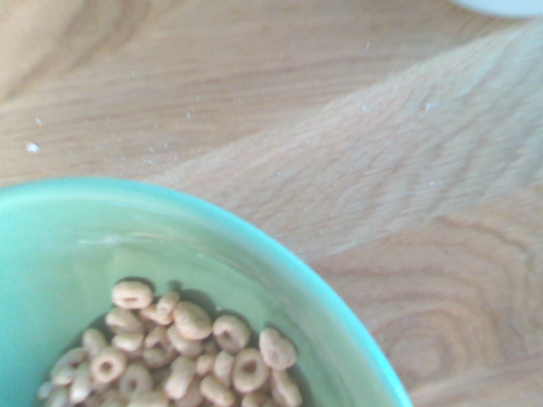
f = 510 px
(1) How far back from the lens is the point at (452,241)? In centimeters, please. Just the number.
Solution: 17.1
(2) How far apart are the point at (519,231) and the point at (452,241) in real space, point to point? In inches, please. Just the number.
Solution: 0.8
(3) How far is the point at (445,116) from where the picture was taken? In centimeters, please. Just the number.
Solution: 17.4
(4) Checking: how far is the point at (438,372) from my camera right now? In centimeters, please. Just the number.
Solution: 16.8
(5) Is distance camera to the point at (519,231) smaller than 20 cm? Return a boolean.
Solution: true
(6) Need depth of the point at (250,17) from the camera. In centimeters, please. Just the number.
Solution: 18.7
